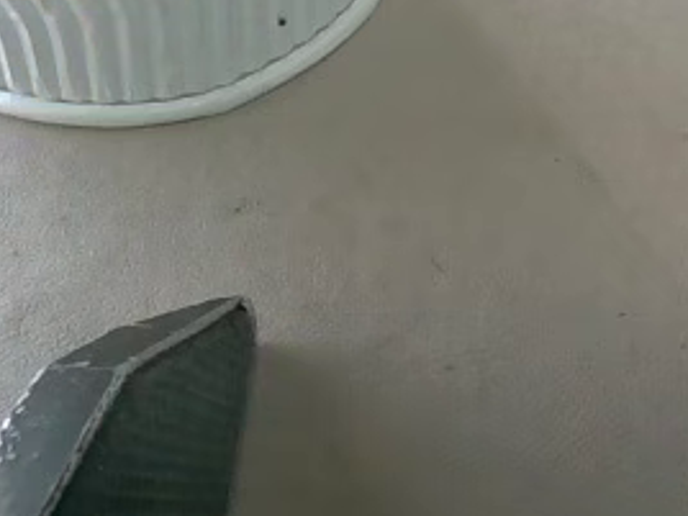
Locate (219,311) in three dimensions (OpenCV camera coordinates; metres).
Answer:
(-0.011, 0.005, 0.095)

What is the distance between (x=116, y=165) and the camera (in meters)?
0.13

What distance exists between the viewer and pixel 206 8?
0.13 m

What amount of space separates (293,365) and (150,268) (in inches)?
0.84

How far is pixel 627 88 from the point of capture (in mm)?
131

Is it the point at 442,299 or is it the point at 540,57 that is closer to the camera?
the point at 442,299

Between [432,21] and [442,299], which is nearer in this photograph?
[442,299]

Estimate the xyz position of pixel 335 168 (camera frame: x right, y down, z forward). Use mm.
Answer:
(-1, -11, 126)

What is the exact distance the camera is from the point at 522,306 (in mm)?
111

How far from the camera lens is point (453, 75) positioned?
0.13 metres

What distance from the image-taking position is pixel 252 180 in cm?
12.6

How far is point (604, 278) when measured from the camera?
0.11 meters

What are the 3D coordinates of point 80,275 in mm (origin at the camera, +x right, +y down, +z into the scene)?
(-29, 2, 119)

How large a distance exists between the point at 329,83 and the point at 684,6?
0.172ft

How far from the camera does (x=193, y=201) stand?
12.4 cm

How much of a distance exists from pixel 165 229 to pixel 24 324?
18 mm

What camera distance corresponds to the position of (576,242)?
0.12 m

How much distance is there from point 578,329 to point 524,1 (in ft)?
0.19

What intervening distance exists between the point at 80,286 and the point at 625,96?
0.07 metres

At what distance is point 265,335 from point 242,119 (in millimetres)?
33

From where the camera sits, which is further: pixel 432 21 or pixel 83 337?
pixel 432 21
